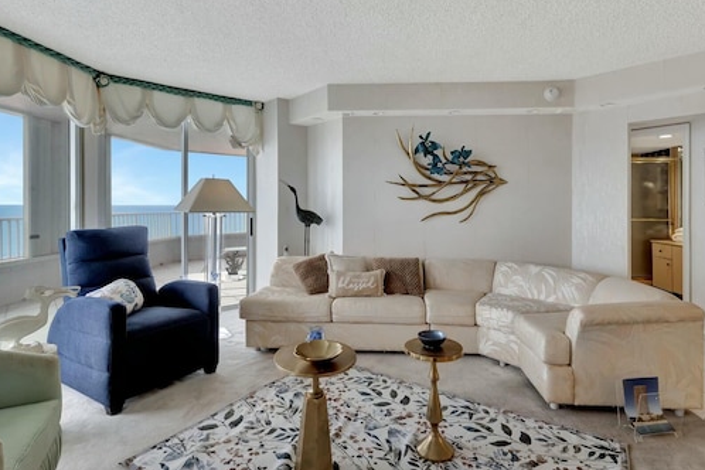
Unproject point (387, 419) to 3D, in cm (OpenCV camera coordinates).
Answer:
(21, 107, 229)

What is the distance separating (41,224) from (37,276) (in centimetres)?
44

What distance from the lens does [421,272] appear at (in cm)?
363

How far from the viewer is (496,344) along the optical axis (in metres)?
2.98

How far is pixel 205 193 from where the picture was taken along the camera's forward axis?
342cm

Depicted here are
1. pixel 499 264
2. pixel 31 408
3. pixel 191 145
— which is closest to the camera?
pixel 31 408

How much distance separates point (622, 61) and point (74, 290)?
4547 millimetres

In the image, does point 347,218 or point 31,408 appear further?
point 347,218

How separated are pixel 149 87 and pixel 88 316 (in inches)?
93.2

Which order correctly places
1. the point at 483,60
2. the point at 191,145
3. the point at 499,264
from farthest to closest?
the point at 191,145 → the point at 499,264 → the point at 483,60

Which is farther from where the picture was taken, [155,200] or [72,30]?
[155,200]

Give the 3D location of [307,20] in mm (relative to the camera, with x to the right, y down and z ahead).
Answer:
(-286, -1407, 2453)

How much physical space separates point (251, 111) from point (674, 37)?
3.97m

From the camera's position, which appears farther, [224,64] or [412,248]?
[412,248]

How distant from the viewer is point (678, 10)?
2.16 metres

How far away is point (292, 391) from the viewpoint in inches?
105

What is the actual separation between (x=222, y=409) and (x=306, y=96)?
3.14 m

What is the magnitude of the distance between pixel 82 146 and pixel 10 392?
2608 mm

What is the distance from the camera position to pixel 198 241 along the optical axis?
540 cm

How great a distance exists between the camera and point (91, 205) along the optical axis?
12.0ft

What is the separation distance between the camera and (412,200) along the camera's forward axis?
158 inches

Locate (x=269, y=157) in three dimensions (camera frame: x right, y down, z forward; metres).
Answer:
(-0.96, -0.91, 4.50)

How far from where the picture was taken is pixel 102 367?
2.46 meters
